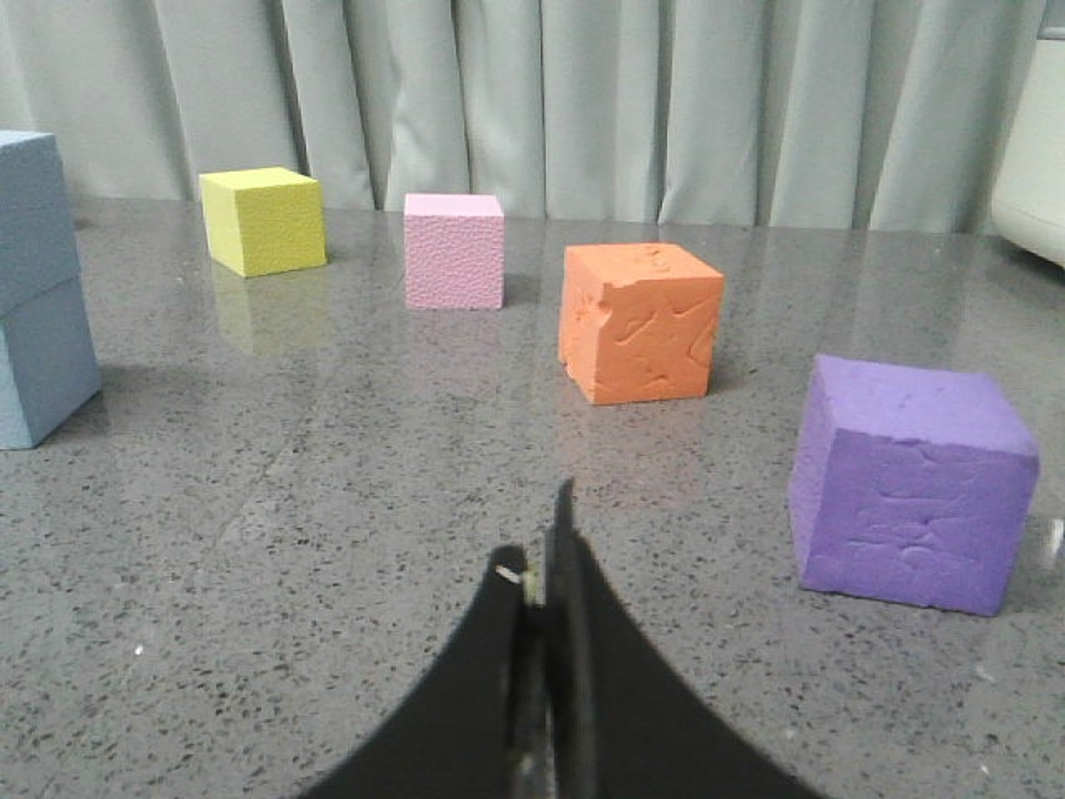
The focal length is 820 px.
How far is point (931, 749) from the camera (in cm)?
21.0
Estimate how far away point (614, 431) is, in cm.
36.6
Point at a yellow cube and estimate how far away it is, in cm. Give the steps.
Position in the image: (263, 217)
Endpoints: (207, 226), (321, 216)
Size in pixels = √((321 − 207)² + (226 − 216)²) = 114 px
True size ≈ 8.1 cm
Distance from the camera = focal length × true size / size in pixels = 820 × 8.1 / 114 = 58.3 cm
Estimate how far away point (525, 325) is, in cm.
48.8
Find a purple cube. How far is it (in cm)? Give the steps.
Position in the image: (916, 473)
Endpoints: (794, 466), (1029, 501)
Size in pixels = √((1029 − 794)² + (501 − 466)²) = 238 px
True size ≈ 7.5 cm
Distance from the camera = focal length × true size / size in pixels = 820 × 7.5 / 238 = 25.8 cm
